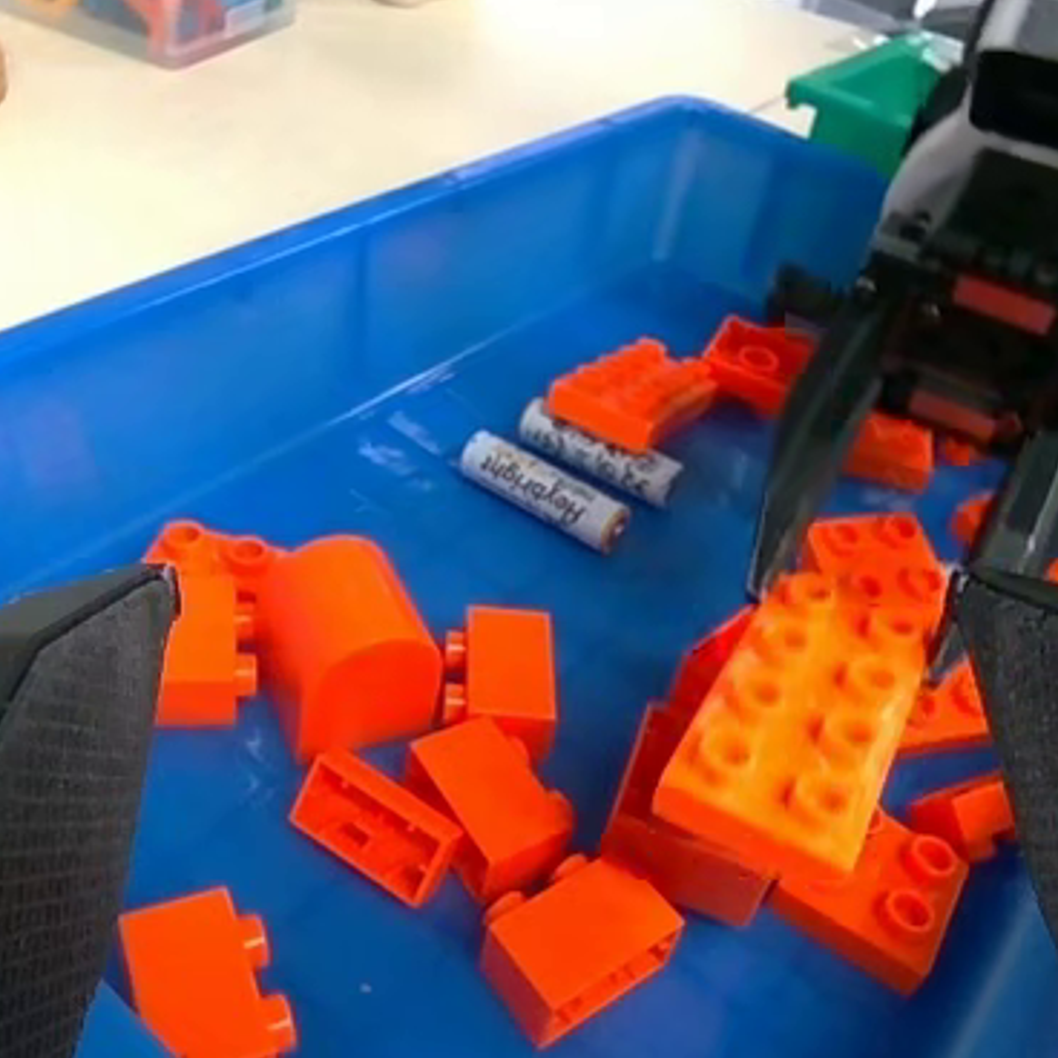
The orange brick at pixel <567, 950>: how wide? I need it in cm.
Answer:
About 3.3 centimeters, judging by the image.
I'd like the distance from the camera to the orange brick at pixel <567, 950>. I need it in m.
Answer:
It's roughly 0.194 meters from the lens.
